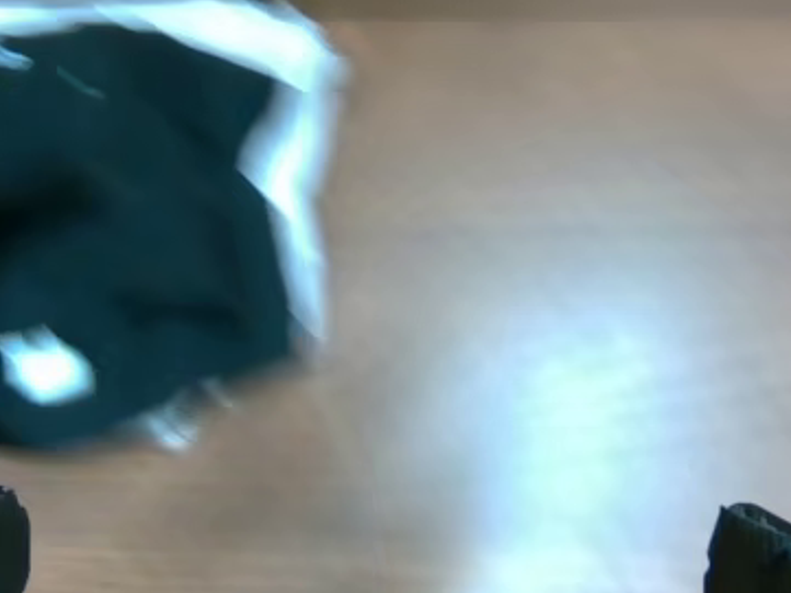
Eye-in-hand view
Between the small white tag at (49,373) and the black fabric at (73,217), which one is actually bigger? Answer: The black fabric
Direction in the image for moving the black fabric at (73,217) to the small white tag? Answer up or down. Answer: Down
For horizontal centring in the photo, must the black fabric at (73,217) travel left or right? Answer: Right
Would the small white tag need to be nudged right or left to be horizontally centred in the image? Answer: Right
